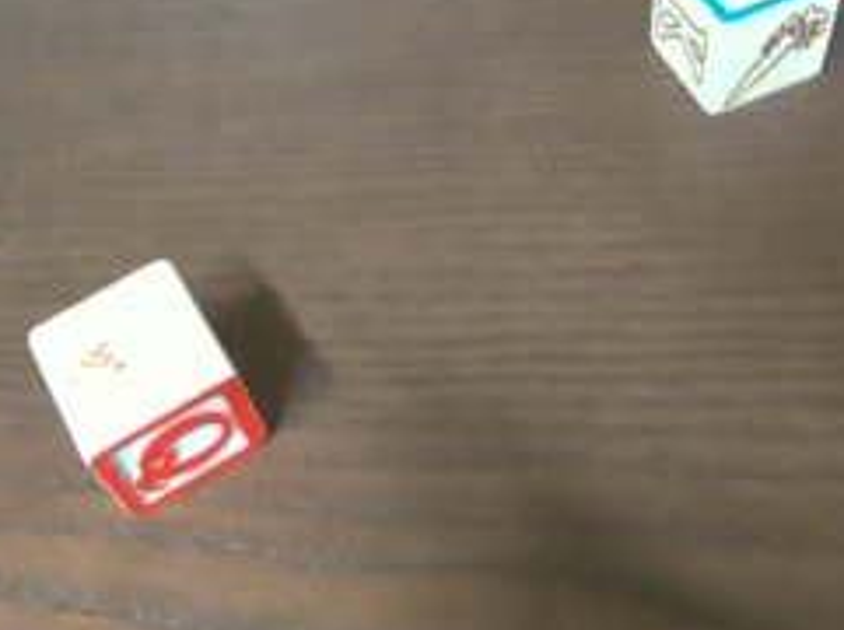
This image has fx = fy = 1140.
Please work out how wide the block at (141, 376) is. Close to 3.0 cm.
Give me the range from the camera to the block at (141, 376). About 20.6 cm.
